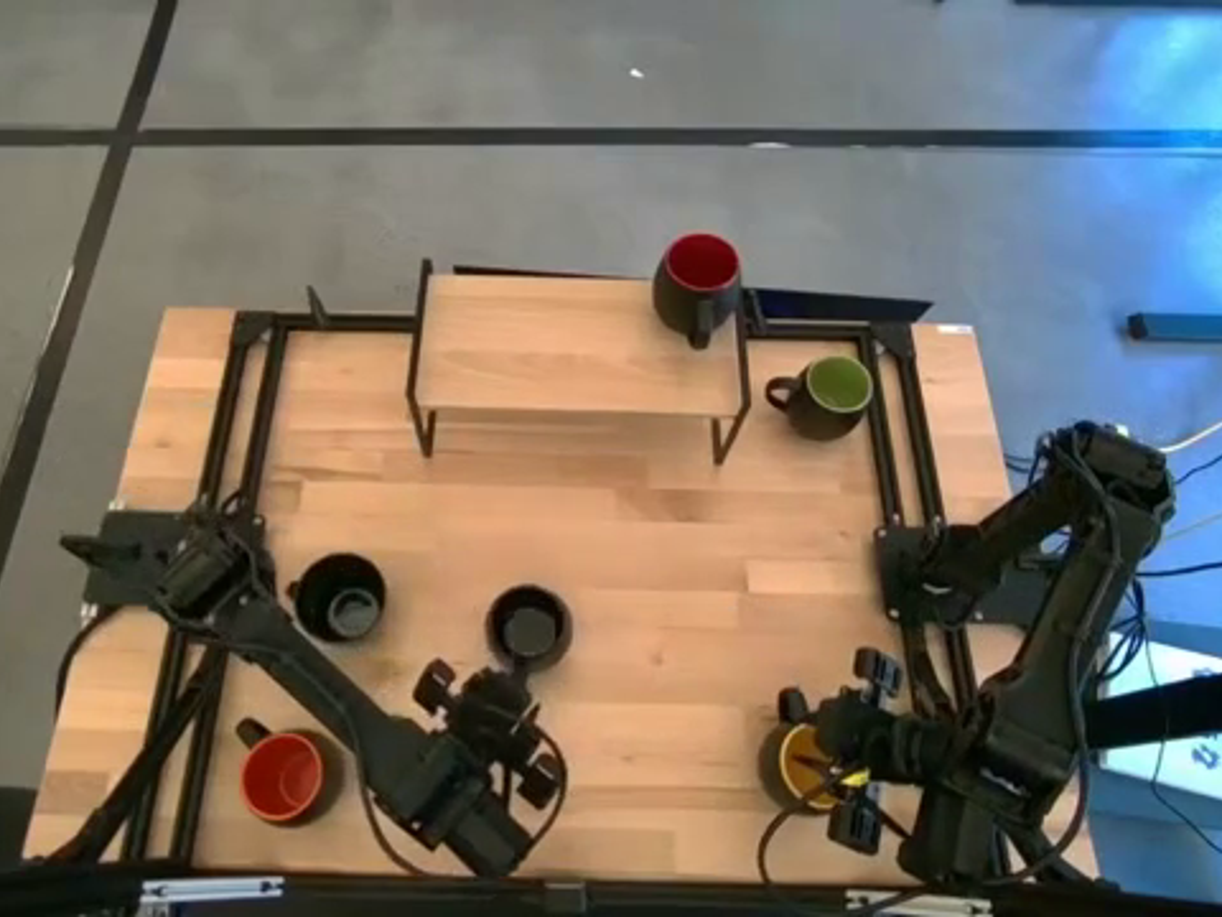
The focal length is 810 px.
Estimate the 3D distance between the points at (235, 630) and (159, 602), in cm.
8.8
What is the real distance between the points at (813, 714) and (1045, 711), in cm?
24.8
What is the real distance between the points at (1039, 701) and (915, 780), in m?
0.14
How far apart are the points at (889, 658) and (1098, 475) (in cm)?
24.7
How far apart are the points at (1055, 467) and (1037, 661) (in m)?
0.17
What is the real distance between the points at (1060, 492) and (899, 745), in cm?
25.5
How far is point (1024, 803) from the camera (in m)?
0.63
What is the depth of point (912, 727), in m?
0.71
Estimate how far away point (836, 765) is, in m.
0.70
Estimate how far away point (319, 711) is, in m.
0.65
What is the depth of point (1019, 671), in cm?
63.4
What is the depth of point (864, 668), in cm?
77.4
